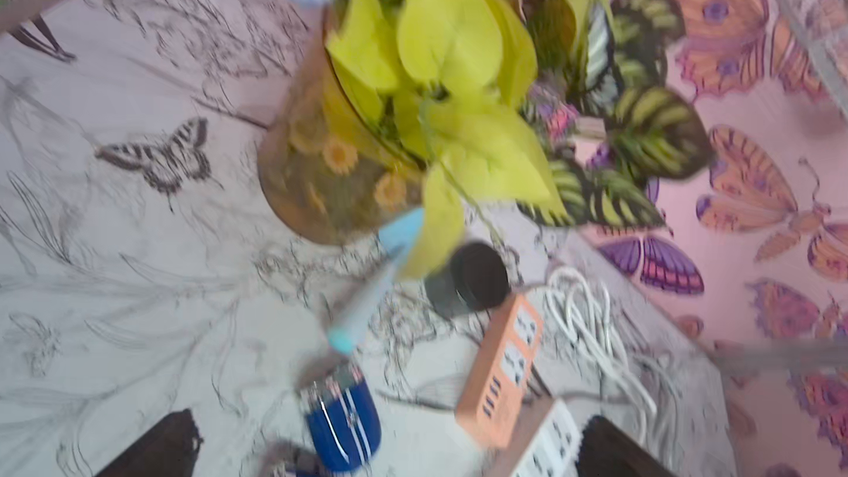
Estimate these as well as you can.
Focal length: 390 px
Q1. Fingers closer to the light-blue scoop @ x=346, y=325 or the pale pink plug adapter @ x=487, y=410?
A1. light-blue scoop

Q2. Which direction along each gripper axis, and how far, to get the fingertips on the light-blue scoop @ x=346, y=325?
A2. 3.7 cm to the left, 15.0 cm down and 20.7 cm forward

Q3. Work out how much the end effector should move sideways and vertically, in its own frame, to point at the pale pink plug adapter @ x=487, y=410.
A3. 9.6 cm to the right and 24.4 cm down

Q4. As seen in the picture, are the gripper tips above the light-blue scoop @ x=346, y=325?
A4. no

